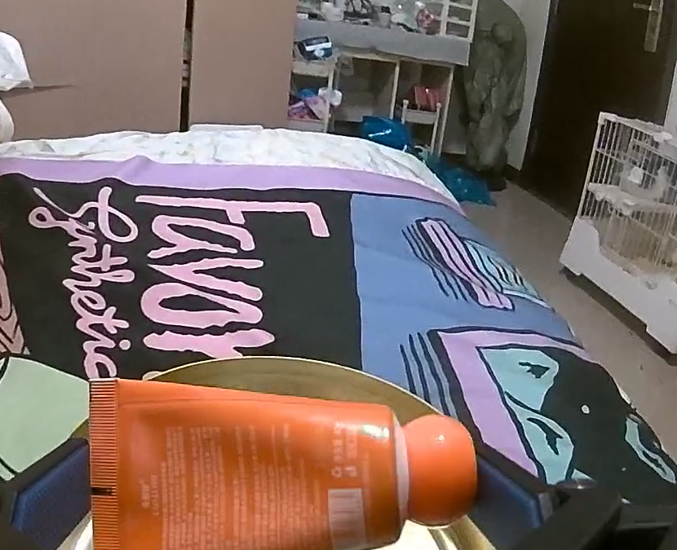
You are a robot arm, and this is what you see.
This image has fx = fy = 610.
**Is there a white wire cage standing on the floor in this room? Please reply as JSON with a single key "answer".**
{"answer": "yes"}

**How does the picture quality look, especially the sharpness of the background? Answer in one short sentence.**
The room is evenly lit, but the picture is a bit soft and the background details are blurry.

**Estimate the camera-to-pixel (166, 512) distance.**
4.3 in

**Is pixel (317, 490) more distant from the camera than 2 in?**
yes

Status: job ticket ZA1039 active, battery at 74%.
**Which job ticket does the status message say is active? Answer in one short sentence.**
The active job ticket is ZA1039.

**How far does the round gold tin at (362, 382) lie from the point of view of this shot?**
15.9 in

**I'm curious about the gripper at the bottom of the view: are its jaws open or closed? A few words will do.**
Open, jaws spread wide

